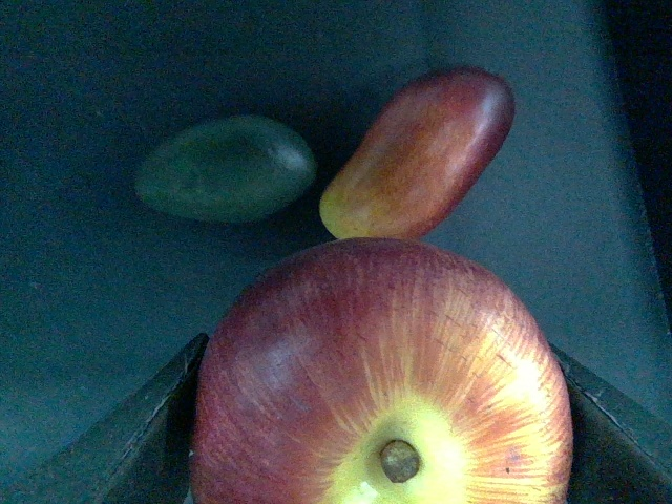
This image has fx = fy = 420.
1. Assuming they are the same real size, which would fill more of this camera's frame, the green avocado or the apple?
the apple
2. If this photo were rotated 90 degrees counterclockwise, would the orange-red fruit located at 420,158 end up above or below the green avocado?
above
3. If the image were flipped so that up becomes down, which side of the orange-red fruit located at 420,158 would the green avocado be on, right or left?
left
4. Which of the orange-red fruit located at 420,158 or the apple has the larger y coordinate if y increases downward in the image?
the apple
